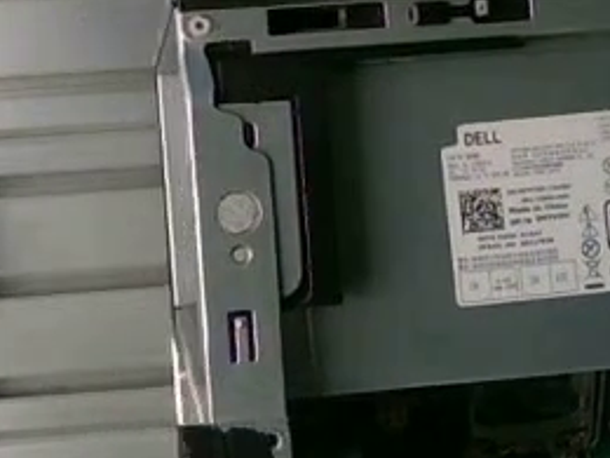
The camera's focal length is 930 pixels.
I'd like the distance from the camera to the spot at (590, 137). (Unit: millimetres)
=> Roughly 231 mm from the viewpoint.
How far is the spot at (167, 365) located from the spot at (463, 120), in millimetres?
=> It comes to 193 mm.
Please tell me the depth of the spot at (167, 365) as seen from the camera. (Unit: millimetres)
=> Around 375 mm.
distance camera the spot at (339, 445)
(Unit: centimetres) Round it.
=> Approximately 37 cm.
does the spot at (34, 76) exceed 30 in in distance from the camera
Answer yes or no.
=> no
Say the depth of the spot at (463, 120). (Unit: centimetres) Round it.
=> Somewhere near 22 cm.
